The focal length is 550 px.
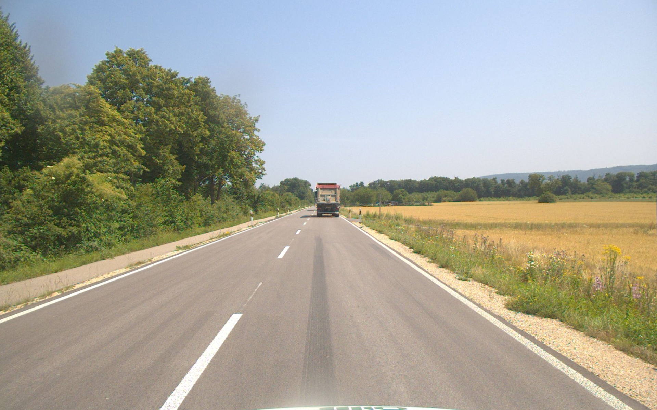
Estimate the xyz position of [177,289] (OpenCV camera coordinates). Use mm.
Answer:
(-2923, 1566, 10351)

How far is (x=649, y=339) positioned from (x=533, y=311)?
5.77ft

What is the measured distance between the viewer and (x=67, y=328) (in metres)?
7.23

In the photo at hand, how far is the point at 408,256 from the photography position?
53.4 ft

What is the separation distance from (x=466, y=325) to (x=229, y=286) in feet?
16.0

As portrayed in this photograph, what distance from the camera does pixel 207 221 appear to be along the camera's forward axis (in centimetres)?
4491

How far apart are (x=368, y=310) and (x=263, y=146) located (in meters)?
69.0

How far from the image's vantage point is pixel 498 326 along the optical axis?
23.0 feet

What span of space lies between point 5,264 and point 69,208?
424 centimetres

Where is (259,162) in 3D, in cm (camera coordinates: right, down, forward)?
(-1035, -525, 7728)

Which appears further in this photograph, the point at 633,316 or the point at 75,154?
the point at 75,154

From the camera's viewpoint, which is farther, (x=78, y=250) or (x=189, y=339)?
(x=78, y=250)

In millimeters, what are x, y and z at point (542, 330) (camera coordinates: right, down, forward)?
(2653, 1563, 7033)

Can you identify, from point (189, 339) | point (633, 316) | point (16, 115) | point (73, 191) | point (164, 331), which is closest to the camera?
point (189, 339)

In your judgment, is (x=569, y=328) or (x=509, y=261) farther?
(x=509, y=261)

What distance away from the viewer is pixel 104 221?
23.0m

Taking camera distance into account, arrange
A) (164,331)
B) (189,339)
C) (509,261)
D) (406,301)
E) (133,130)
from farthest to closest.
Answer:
1. (133,130)
2. (509,261)
3. (406,301)
4. (164,331)
5. (189,339)

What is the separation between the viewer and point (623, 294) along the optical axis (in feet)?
32.0

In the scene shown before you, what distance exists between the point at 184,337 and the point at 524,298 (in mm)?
5269

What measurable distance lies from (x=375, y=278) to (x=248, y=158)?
65142 mm

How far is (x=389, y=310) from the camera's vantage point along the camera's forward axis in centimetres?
807

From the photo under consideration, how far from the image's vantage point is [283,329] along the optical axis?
6.82m

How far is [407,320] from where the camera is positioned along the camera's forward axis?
24.0 ft
